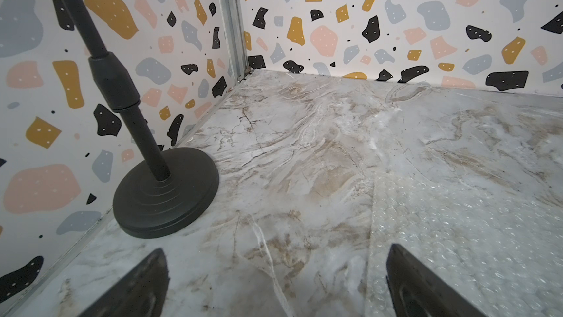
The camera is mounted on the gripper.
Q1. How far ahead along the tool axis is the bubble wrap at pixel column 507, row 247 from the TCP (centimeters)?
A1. 6.5

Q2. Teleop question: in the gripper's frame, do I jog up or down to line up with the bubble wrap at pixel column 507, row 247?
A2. down

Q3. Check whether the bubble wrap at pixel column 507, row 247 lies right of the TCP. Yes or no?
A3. Yes.

